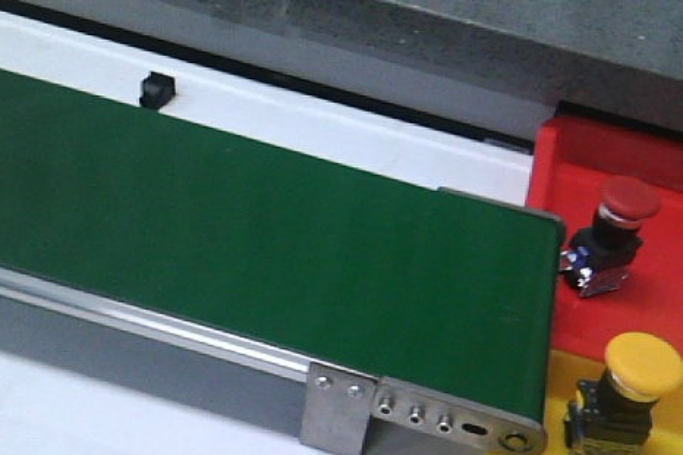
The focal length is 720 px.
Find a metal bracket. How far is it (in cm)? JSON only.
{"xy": [339, 395], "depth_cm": 34.3}
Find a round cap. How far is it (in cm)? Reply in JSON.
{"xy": [645, 366], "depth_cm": 34.5}
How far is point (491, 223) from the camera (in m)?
0.41
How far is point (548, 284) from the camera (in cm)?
38.8
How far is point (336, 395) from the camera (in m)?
0.34
